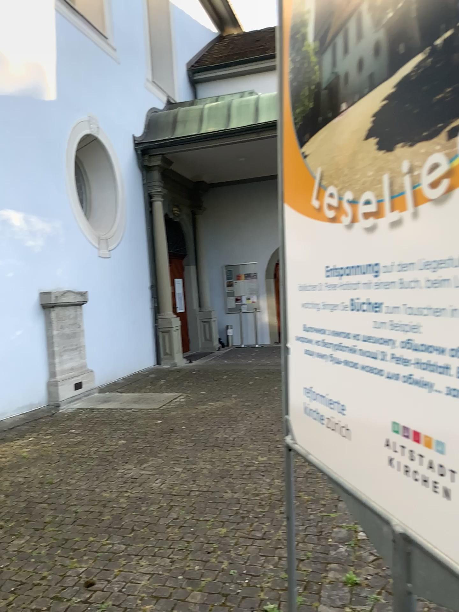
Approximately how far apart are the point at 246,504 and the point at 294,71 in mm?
2859

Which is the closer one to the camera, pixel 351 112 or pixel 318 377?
pixel 351 112

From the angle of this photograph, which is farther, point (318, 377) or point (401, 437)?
point (318, 377)

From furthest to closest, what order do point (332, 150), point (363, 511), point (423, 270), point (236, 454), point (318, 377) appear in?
1. point (236, 454)
2. point (318, 377)
3. point (332, 150)
4. point (363, 511)
5. point (423, 270)

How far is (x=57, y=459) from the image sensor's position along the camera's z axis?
15.2 ft

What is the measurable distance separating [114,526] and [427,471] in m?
2.81

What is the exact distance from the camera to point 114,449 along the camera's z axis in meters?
4.79

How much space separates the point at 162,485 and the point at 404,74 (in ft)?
11.6

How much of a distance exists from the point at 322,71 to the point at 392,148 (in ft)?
1.00

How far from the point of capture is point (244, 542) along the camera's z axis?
276 cm

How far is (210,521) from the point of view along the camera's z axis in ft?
10.0

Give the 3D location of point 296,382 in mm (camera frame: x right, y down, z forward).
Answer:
(144, 176, 1076)

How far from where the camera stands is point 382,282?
784 millimetres

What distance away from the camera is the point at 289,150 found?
1.09m

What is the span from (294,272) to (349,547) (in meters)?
2.14

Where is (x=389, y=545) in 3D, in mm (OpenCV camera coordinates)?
(248, 378, 781)

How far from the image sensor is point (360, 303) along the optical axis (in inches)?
33.2

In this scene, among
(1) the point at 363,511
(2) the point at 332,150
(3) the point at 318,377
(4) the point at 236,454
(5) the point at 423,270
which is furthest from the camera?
(4) the point at 236,454

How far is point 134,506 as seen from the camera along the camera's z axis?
11.0 feet

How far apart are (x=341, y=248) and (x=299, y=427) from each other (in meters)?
0.40

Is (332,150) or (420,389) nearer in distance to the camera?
(420,389)

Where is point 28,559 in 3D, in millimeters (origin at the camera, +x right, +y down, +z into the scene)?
(-1067, 1389, 2715)

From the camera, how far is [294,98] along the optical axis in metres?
1.04
